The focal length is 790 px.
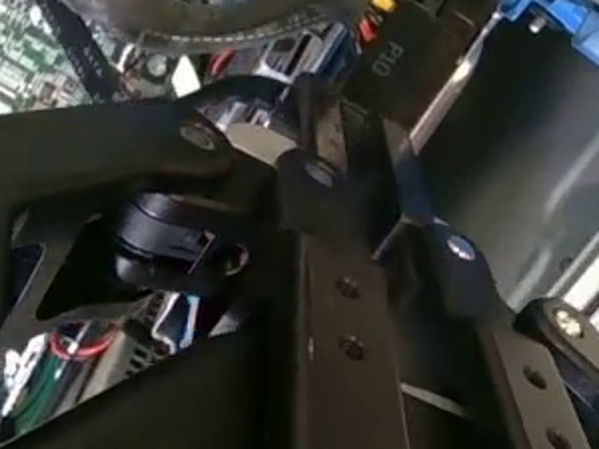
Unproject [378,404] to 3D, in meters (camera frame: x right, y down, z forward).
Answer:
(0.007, 0.017, 0.075)

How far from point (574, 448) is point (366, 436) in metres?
0.024

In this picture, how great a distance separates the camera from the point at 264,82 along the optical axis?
0.148 metres

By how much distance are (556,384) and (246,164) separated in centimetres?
5.0

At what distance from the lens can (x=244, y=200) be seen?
10.6 centimetres

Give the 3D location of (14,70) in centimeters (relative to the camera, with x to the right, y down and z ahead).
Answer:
(-10.7, -5.8, 29.6)

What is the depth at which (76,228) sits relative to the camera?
3.55 inches

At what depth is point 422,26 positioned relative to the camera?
156 millimetres

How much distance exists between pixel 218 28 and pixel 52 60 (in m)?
0.181

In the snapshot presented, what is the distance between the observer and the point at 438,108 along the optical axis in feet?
0.532

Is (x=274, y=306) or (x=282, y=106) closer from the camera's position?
(x=274, y=306)

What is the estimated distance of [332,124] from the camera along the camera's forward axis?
0.134 metres

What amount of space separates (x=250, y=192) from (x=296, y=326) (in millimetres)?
31

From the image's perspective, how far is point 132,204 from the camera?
9.7cm

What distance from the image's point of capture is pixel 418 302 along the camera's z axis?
0.106m

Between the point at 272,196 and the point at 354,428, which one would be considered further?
the point at 272,196

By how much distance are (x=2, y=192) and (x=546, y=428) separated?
0.060 m

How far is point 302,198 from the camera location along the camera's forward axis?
4.27 inches

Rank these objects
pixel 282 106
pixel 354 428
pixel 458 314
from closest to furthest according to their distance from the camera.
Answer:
pixel 354 428 < pixel 458 314 < pixel 282 106

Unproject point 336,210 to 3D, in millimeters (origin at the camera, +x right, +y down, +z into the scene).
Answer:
(5, -2, 111)

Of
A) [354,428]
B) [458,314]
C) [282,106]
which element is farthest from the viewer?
[282,106]

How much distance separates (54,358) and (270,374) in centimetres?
24.1
